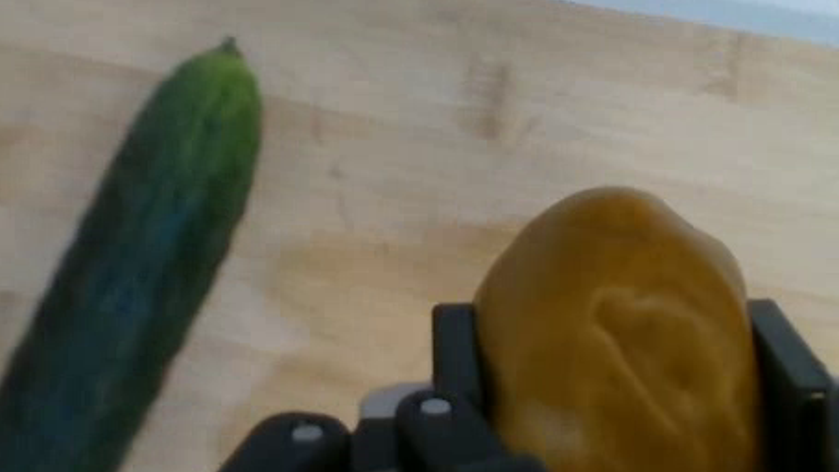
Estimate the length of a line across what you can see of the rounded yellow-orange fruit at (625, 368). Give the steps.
Physical size: about 3.7 cm
Opposite edges: (492, 388), (755, 350)
Size in pixels = sqrt((755 - 492)^2 + (388 - 350)^2) = 266 px
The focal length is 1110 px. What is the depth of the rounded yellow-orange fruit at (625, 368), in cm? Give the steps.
Depth = focal length * physical size / size in pixels = 1110 * 3.7 / 266 = 15.4 cm
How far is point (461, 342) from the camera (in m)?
0.17
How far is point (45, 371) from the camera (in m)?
0.29
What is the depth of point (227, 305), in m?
0.33
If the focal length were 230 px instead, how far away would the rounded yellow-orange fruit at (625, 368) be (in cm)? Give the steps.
Depth = focal length * physical size / size in pixels = 230 * 3.7 / 266 = 3.2 cm
